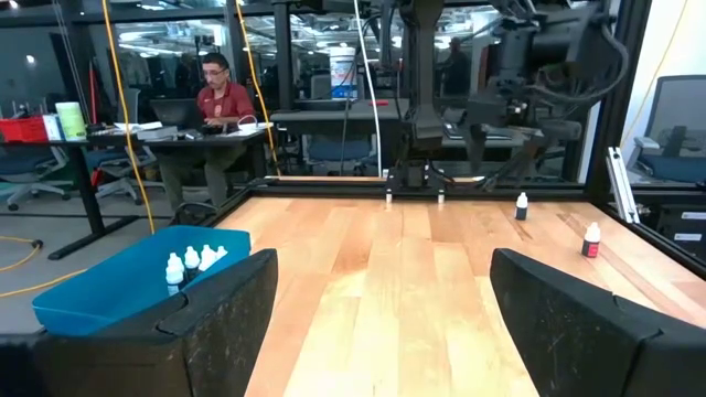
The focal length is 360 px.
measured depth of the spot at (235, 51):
115.6 in.
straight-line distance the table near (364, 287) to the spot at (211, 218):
13.7 in.
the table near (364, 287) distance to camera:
17.4 in.
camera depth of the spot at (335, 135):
44.1 in.
